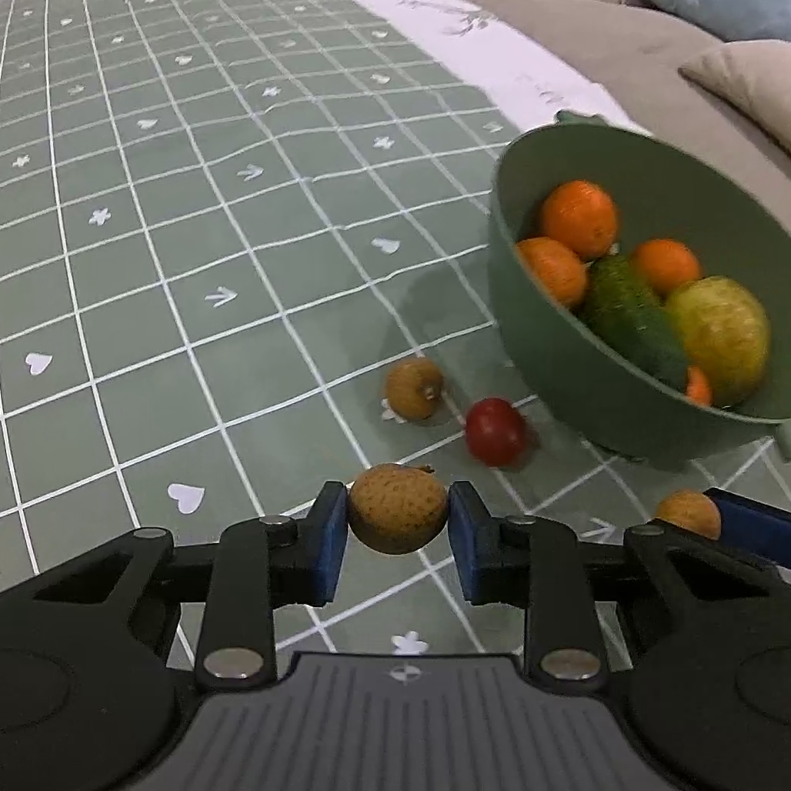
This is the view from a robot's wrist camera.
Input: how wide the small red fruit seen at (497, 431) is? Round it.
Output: 3 cm.
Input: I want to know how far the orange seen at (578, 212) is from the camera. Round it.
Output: 29 cm.
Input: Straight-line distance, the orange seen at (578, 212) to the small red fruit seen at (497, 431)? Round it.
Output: 13 cm.
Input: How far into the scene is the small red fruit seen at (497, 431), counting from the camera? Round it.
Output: 24 cm.
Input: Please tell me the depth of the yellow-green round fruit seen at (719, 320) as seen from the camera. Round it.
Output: 25 cm.
